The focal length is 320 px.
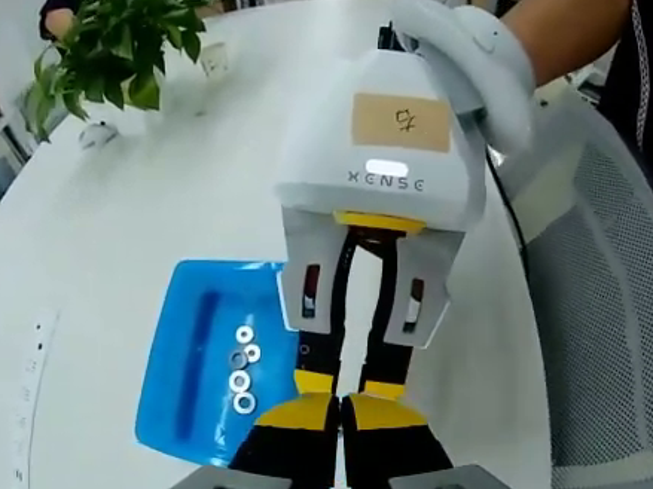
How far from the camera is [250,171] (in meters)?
0.41

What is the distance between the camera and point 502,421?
20.6 cm

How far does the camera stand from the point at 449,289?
0.938 feet

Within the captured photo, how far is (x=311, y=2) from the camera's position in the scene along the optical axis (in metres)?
1.18

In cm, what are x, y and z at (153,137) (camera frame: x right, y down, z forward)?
(-32.9, -20.5, 51.1)

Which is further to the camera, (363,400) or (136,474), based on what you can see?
(136,474)

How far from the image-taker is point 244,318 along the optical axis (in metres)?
0.28

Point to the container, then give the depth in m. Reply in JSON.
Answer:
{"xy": [191, 370], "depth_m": 0.254}

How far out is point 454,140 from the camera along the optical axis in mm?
73

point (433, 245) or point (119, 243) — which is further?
point (119, 243)

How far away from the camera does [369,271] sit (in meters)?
0.31

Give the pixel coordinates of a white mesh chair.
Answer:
(629,339)

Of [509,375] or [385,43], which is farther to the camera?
[509,375]

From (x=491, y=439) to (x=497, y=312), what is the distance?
0.397 ft

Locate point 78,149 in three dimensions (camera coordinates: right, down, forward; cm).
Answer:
(-60.3, -23.3, 56.0)

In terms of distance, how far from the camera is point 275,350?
10.39 inches

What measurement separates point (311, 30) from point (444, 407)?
1007 mm

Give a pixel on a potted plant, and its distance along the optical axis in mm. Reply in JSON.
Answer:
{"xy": [118, 36], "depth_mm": 310}

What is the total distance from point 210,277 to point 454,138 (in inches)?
10.04

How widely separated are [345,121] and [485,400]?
253 millimetres
